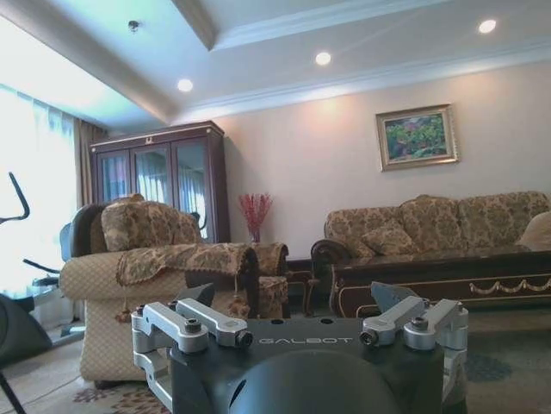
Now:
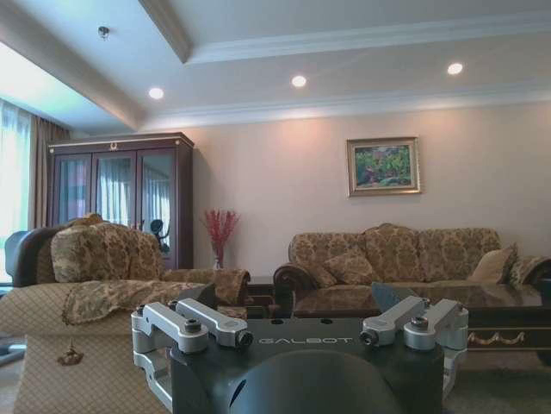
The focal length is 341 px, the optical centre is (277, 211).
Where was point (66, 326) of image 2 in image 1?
[121, 287]
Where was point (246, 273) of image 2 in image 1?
[284, 246]
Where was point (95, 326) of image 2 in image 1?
[146, 286]
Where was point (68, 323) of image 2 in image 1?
[122, 283]
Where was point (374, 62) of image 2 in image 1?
[399, 29]
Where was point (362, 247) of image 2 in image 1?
[400, 219]
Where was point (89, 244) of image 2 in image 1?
[135, 216]
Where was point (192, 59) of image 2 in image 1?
[217, 45]
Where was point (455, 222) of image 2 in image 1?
[497, 189]
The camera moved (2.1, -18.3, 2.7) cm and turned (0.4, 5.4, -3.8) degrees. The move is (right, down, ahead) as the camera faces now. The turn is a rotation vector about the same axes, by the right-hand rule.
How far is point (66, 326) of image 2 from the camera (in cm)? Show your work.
In image 1: (121, 287)
Lens distortion: small
Without the rotation = (121, 287) rotated by (-0.4, -5.4, 3.8) degrees = (75, 281)
Shift in y = 281 - 326 = -45 px
Pixels from centre = 281 - 211 = 70 px
Depth = (focal length * move down - pixels from centre * move ahead) / shift = (341 * (-18.3) - 70 * 2.7) / (-45) = (-6240.3 - 189) / (-45) = -6429.3 / (-45) = 142.9 cm
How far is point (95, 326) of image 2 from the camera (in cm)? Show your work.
In image 1: (146, 286)
Lens distortion: small
Without the rotation = (146, 286) rotated by (-0.4, -5.4, 3.8) degrees = (102, 281)
Shift in y = 281 - 326 = -45 px
Pixels from centre = 281 - 211 = 70 px
Depth = (focal length * move down - pixels from centre * move ahead) / shift = (341 * (-18.3) - 70 * 2.7) / (-45) = (-6240.3 - 189) / (-45) = -6429.3 / (-45) = 142.9 cm
